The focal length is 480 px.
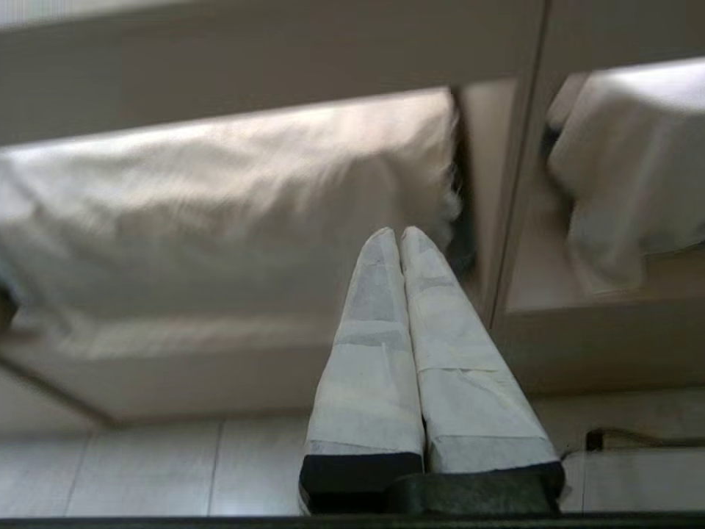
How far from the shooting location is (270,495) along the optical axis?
38.60 inches

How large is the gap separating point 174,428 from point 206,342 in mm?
446

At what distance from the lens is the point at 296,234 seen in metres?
0.669

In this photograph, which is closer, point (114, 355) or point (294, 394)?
point (114, 355)

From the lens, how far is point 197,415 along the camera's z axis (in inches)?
40.97

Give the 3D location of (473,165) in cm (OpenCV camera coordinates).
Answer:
(15.9, -13.0, 63.1)

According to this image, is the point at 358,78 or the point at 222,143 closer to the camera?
the point at 358,78

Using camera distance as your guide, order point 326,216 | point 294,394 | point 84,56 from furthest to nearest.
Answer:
point 294,394
point 326,216
point 84,56

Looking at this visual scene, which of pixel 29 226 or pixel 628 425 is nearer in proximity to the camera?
pixel 29 226

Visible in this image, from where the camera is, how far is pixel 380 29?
0.348m

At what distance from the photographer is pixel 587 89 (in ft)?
2.012

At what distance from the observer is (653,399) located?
966mm

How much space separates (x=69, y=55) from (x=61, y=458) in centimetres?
104.0

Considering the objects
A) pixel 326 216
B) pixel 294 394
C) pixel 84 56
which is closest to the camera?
pixel 84 56

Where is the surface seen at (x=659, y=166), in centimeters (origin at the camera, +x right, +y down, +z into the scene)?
(38.1, -12.2, 58.9)

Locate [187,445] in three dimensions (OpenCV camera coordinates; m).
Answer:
(-0.363, 0.400, 1.055)

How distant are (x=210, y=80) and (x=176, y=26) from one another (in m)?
0.047

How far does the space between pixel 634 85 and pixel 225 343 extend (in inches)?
25.90

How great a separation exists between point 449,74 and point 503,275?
310mm

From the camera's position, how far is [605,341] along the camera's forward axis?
2.553 feet

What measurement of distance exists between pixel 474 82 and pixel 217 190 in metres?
0.401

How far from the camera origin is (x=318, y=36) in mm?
352

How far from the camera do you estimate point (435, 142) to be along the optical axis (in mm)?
630
